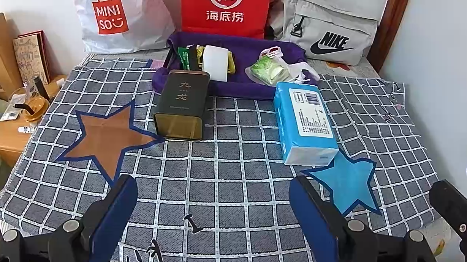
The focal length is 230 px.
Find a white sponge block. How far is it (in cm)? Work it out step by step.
Location: (216, 63)
Endpoints: (202, 62), (227, 65)
Apparent span = sqrt((227 - 202)^2 + (65 - 62)^2) = 25 px
Physical span: about 5.4 cm
Depth = focal length * physical span / apparent span = 230 * 5.4 / 25 = 49.7 cm
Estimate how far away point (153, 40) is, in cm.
56.6
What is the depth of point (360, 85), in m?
0.565
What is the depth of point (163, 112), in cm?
36.4
